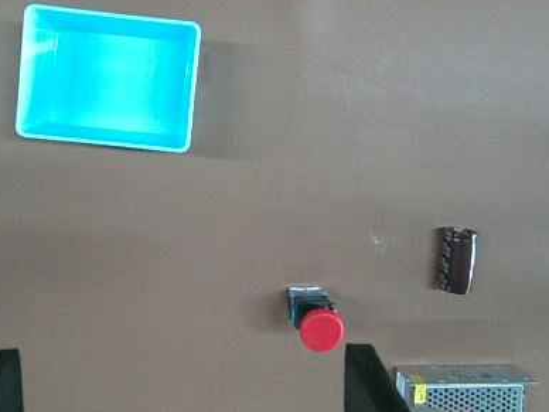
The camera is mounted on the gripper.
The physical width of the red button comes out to 3.7 centimeters.
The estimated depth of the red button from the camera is 47.3 centimeters.
